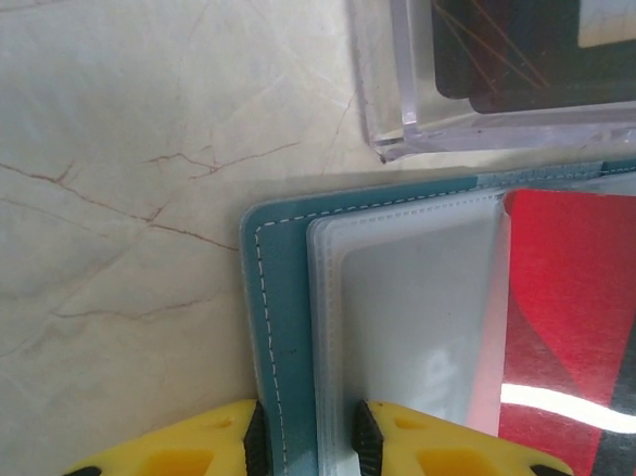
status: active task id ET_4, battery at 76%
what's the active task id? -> ET_4
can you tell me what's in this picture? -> a teal stitched holder with clear plastic sleeves and a red and dark card lies on a pale marbled surface next to a clear plastic case, with yellow gripper fingers at the bottom.
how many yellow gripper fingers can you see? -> two
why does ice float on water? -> ice is less dense than liquid water, so it floats.
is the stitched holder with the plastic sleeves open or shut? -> it's open
